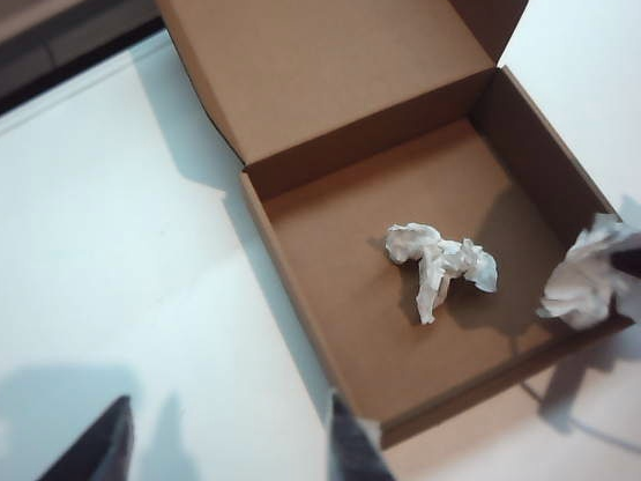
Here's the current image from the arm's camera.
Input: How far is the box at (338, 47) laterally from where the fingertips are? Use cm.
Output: 4.8 centimetres right.
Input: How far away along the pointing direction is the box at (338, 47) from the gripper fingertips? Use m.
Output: 0.320 metres.
